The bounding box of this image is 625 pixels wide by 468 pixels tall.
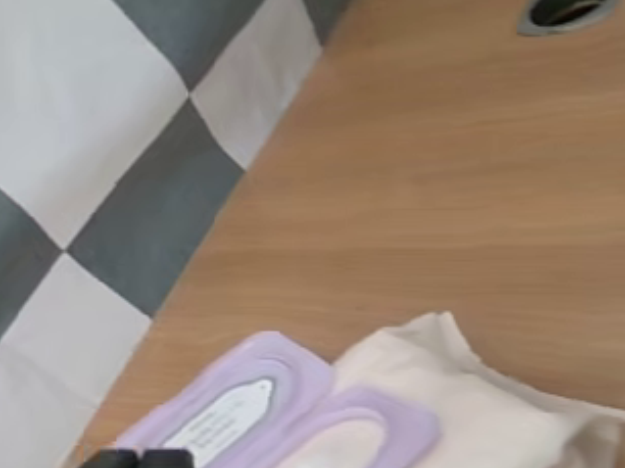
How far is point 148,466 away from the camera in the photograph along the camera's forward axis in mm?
111

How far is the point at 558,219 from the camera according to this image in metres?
0.449

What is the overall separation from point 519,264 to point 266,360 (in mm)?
152

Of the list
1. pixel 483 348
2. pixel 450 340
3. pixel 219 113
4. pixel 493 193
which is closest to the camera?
pixel 450 340

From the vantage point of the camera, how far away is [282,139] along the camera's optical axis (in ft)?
2.157

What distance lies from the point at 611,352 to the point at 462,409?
109 millimetres

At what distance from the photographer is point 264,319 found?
1.660ft

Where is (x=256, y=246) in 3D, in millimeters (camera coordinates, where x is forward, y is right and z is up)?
(569, -41, -9)

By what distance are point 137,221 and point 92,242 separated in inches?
1.59

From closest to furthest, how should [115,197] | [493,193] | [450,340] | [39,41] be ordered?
[450,340] → [493,193] → [39,41] → [115,197]

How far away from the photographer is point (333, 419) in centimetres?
32.5

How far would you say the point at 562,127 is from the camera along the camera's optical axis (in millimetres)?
501

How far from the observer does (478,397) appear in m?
0.306

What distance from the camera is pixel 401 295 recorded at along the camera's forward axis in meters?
0.464

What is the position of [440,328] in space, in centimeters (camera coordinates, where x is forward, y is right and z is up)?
(38.1, 5.9, -4.5)

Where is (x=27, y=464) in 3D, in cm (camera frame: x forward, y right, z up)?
(48.3, -18.3, -14.8)

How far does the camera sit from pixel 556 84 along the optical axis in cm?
53.4

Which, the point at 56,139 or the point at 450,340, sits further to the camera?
the point at 56,139

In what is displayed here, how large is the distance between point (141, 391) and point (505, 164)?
0.887 feet

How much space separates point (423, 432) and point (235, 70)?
0.414 meters

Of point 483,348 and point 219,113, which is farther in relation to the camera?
point 219,113

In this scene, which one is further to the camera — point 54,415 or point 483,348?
point 54,415

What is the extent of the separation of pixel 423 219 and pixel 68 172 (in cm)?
23.9
